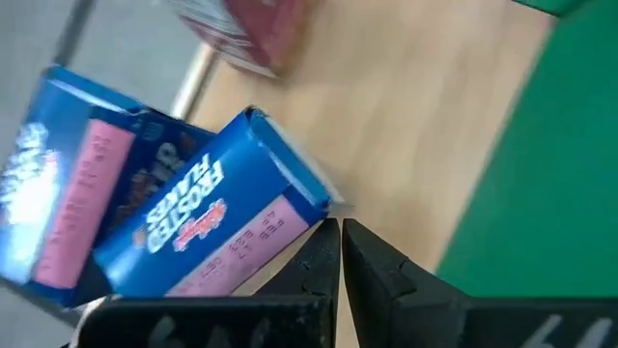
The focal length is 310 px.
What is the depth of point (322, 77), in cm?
21.1
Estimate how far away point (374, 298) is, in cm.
6.8
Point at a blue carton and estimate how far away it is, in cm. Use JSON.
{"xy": [247, 196], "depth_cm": 8.9}
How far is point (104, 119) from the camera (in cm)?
9.6
